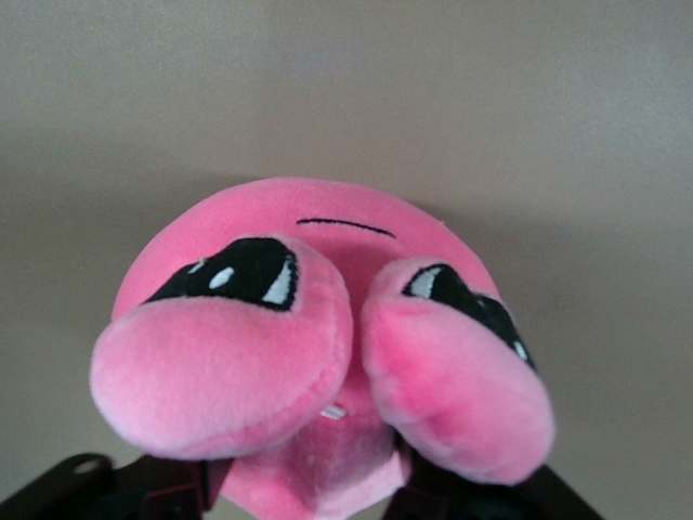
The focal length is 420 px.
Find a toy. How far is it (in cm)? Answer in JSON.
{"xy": [304, 322], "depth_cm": 8.5}
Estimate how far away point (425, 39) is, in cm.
21.8
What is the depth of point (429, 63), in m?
0.221
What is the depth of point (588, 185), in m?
0.243
